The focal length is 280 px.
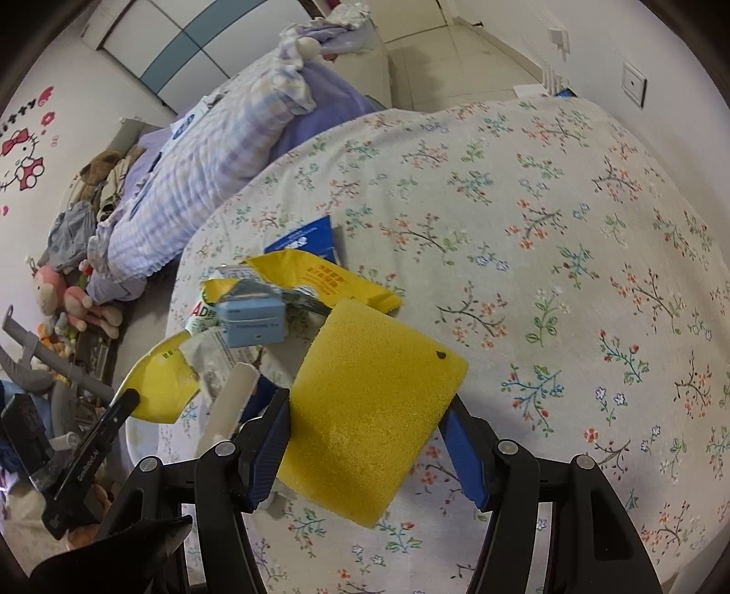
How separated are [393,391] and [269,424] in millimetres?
45

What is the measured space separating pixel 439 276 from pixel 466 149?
166mm

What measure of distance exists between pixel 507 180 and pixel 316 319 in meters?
0.23

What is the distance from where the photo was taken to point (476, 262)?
215 millimetres

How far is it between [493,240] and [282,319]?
0.19 m

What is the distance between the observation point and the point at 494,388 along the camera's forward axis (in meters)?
0.18

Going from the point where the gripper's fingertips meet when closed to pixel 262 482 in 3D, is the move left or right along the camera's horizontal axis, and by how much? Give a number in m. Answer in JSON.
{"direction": "left", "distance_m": 0.032}

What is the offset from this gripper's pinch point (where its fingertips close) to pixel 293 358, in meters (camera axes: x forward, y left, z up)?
(0.124, 0.070, 0.002)

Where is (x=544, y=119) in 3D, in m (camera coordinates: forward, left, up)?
(0.217, -0.208, 0.239)

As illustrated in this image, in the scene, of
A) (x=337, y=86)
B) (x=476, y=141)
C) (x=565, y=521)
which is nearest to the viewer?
(x=565, y=521)

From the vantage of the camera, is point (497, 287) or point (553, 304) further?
point (497, 287)

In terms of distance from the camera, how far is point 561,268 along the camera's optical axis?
0.18 meters

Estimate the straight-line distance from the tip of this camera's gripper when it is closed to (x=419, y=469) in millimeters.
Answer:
91

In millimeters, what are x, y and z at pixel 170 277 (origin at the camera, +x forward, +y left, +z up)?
(1154, 988, 226)

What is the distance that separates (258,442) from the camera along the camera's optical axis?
0.08 meters

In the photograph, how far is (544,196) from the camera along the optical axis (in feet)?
0.67

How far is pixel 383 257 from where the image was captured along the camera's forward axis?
0.25 metres

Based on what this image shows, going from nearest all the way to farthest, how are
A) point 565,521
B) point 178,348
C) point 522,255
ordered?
point 565,521
point 522,255
point 178,348

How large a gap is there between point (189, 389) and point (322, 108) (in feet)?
1.40

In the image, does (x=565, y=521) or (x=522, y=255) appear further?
(x=522, y=255)

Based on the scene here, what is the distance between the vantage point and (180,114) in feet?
5.39

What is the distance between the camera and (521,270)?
0.644ft

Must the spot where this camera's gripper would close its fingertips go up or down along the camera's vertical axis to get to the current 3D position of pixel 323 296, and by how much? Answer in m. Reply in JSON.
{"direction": "up", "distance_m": 0.056}

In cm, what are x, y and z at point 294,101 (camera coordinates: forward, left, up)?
(31.0, 10.6, 32.3)

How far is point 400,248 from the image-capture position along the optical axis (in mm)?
248

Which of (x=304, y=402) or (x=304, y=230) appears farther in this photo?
(x=304, y=230)

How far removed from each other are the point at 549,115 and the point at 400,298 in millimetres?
295
